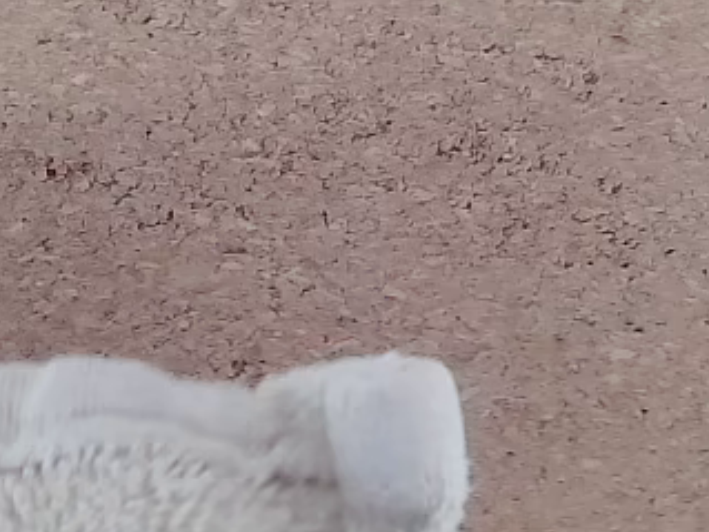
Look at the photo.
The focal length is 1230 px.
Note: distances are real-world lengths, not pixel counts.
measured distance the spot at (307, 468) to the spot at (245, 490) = 0.7 cm
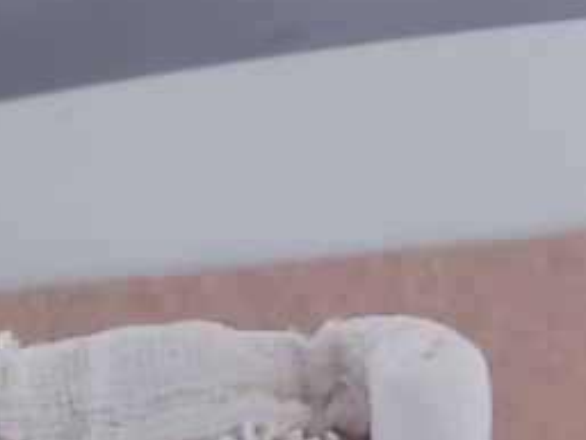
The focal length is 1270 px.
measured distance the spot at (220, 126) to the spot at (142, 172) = 2.0 cm
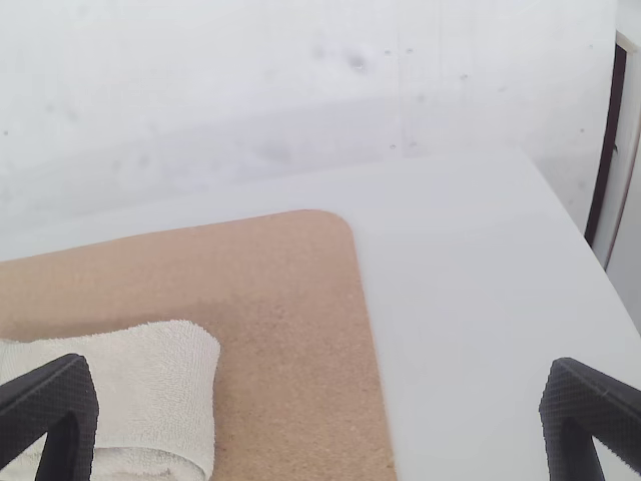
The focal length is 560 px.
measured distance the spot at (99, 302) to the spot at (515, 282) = 31.3 cm
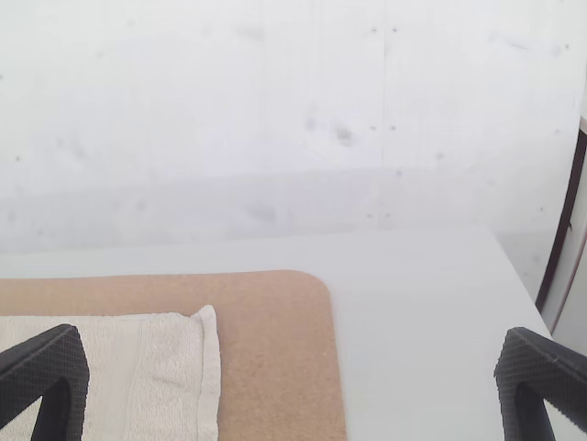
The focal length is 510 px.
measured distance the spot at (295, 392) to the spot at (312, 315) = 8.0 cm
